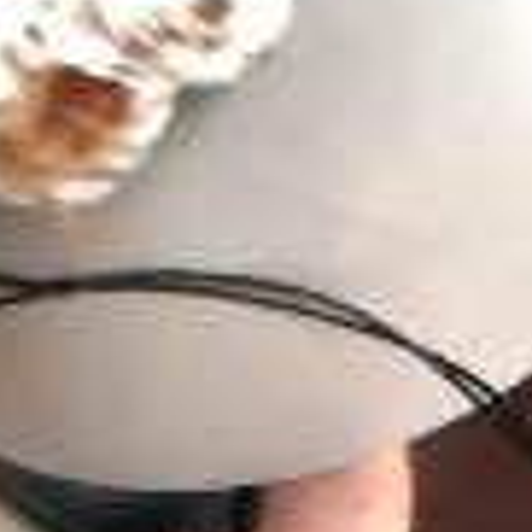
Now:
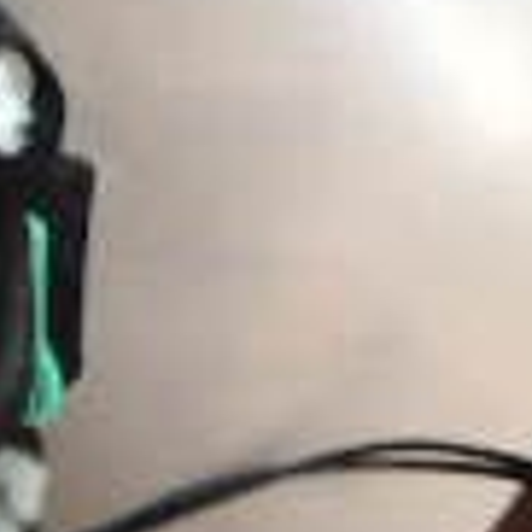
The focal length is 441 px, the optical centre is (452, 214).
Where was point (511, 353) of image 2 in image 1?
out of view
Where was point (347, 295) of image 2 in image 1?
[520, 148]
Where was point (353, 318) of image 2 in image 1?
[516, 166]
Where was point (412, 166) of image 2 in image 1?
out of view
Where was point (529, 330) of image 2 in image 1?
out of view
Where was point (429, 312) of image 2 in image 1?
out of view
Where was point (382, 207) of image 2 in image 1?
out of view
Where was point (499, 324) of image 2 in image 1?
out of view
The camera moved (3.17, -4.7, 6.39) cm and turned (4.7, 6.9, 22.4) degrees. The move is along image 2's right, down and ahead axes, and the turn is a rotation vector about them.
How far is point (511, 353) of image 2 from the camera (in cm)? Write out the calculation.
In image 1: out of view, so can't triangulate
Depth by eye ~ 17.9 cm
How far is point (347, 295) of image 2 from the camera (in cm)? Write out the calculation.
In image 1: (520, 148)
Lens distortion: small
Corrected for the turn = (520, 148) rotated by (-4.7, -6.9, -22.4) degrees = (445, 174)
Disparity in y = 174 - 295 = -121 px
Pixels from centre = 174 - 214 = -40 px
Depth = (focal length * move down - pixels from centre * move ahead) / disparity = (441 * (-4.7) - (-40) * 6.39) / (-121) = (-2072.7 - (-255.6)) / (-121) = -1817.1 / (-121) = 15.0 cm
